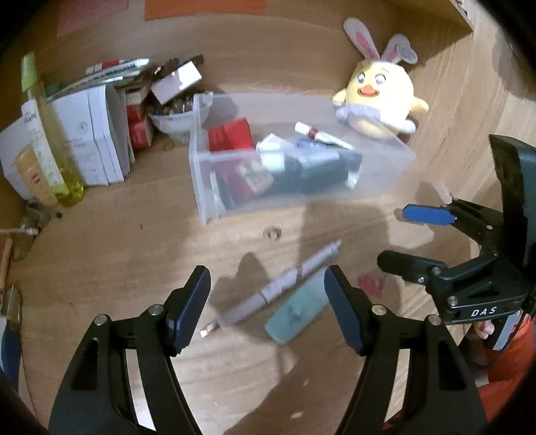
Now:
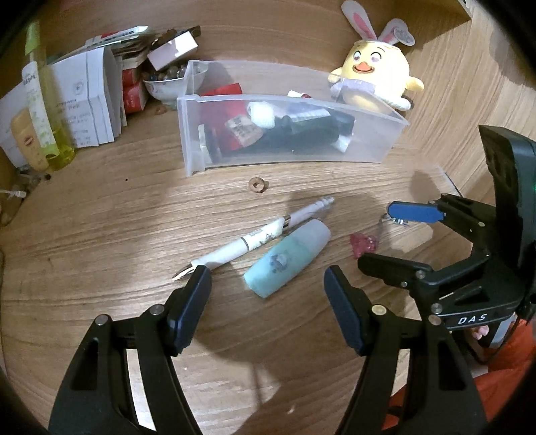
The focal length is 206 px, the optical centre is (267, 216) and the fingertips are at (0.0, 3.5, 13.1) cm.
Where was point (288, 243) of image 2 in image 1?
[302, 295]
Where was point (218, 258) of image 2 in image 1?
[240, 312]
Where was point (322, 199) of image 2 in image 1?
[332, 244]
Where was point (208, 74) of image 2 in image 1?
[214, 107]
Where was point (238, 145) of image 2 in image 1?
[250, 193]
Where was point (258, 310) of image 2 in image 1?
[277, 353]
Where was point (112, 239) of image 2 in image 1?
[135, 289]
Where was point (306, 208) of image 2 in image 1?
[317, 256]
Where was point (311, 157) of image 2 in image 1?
[321, 198]
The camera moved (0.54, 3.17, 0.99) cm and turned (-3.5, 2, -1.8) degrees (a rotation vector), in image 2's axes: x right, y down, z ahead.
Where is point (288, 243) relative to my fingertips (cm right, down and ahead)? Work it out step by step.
Same point in image 1: (302, 295)
Lens distortion: too large to triangulate
Estimated depth ≈ 13.8 cm
Right of the camera = (x - centre x) · depth / focal length = (288 - 267) · 13.8 / 206 = 1.4 cm
Down from the camera = (y - centre y) · depth / focal length = (243 - 216) · 13.8 / 206 = 1.8 cm
Offset = (right, down, depth) - fingertips = (1.4, 1.8, 13.8) - (0.0, 3.5, 13.1) = (1.4, -1.7, 0.7) cm
Between the fingers? maybe
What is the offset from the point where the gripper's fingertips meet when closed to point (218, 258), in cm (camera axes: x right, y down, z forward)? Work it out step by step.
Same point in image 1: (240, 312)
Lens distortion: too large to triangulate
Estimated depth ≈ 12.9 cm
Right of the camera = (x - centre x) · depth / focal length = (218 - 267) · 12.9 / 206 = -3.1 cm
Down from the camera = (y - centre y) · depth / focal length = (258 - 216) · 12.9 / 206 = 2.6 cm
Offset = (right, down, depth) - fingertips = (-3.1, 2.6, 12.9) - (0.0, 3.5, 13.1) = (-3.1, -0.9, -0.2) cm
Between the fingers? maybe
